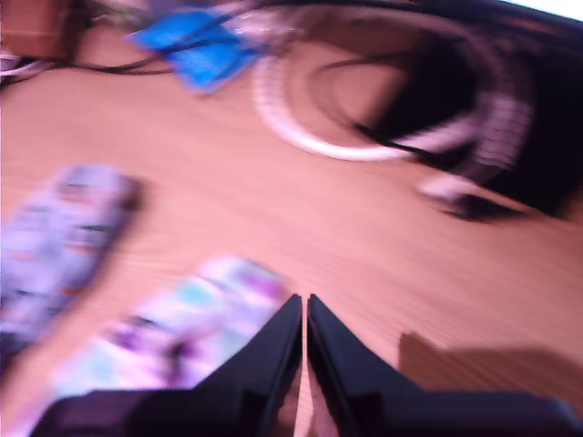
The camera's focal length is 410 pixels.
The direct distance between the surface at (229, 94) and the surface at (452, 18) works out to 22.2 cm.
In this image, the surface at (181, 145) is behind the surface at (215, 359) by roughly 12.5 cm.
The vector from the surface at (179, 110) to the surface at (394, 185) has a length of 21.7 cm.
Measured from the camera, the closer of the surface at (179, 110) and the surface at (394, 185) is the surface at (394, 185).
